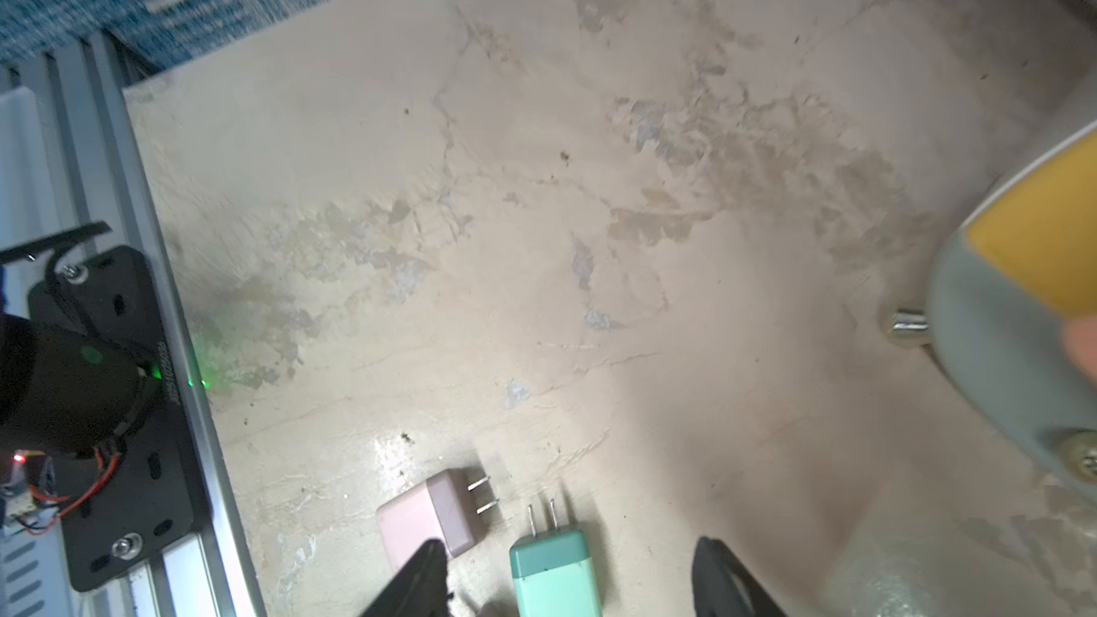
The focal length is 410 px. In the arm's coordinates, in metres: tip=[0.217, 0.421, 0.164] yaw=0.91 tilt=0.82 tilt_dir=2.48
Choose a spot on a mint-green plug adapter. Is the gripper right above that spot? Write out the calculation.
Mint-green plug adapter: at (558, 598)
Where the gripper would land: (575, 527)
Error right in the picture ≈ -0.009 m
Error up in the picture ≈ -0.031 m
Picture right, in the arm's axes = (cos(yaw), sin(yaw)) = (cos(0.91), sin(0.91)) = (0.614, 0.790)
Picture up, in the arm's axes = (-sin(yaw), cos(yaw)) = (-0.790, 0.614)
Move = error right × picture right + error up × picture up = -0.009 × (0.614, 0.790) + (-0.031) × (-0.790, 0.614) = (0.019, -0.026) m
Goal = tip + move = (0.217, 0.421) + (0.019, -0.026) = (0.236, 0.395) m
Distance to move = √(0.019² + (-0.026)²) = 0.032 m
Lined up (within 0.02 m)? 0.032 ≥ 0.02, so no
